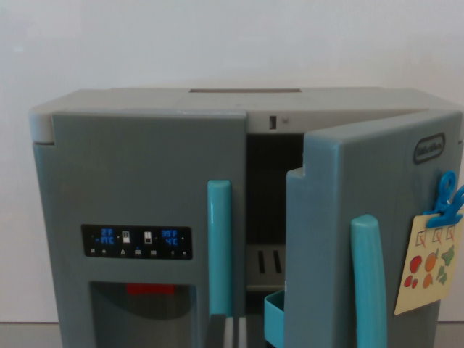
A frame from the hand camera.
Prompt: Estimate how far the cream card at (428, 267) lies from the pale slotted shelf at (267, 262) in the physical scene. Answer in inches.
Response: The distance is about 5.6 inches.

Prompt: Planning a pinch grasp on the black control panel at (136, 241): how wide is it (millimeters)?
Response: It measures about 26 millimeters.

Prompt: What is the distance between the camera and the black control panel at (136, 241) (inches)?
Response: The depth is 13.6 inches.

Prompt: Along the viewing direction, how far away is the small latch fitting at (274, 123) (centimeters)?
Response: About 34.7 centimeters.

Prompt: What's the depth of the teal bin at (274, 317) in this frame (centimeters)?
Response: I'd estimate 32.0 centimeters.

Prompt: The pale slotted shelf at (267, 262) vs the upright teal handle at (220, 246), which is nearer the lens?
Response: The upright teal handle is the nearer one.

